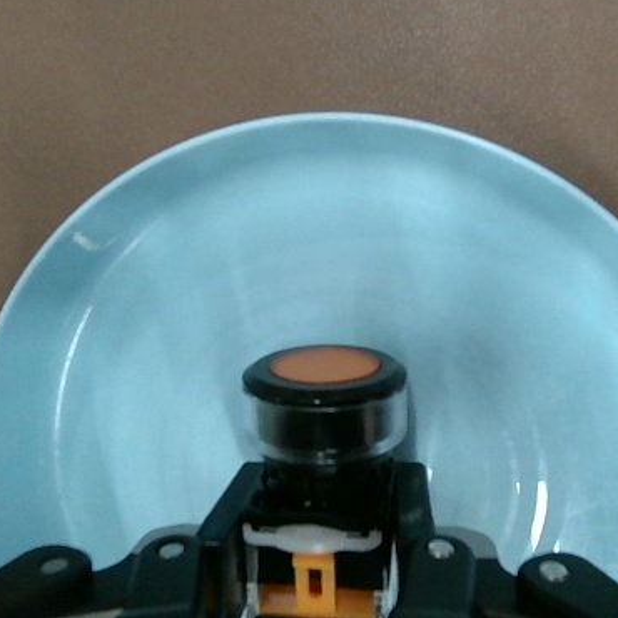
Q: Work out how far the orange switch is from the camera's viewpoint. In inches, please.
A: 5.0 in from the camera.
Q: Does the orange switch fit in 0.6 in of space side to side?
A: no
